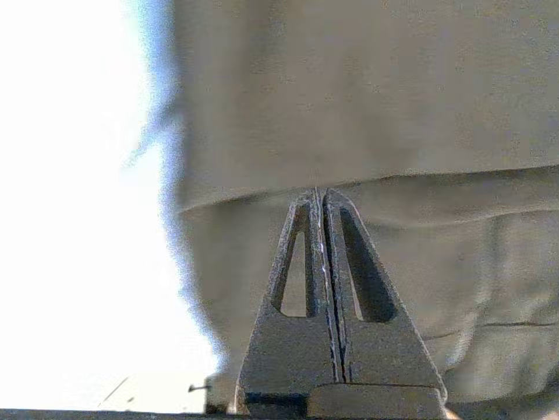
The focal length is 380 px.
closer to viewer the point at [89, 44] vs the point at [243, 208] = the point at [89, 44]
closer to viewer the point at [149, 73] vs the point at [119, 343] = the point at [149, 73]
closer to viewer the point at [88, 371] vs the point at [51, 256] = the point at [51, 256]
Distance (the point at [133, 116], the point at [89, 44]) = 1.7 inches
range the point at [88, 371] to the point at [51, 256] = 4.0 inches
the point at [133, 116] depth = 8.8 inches
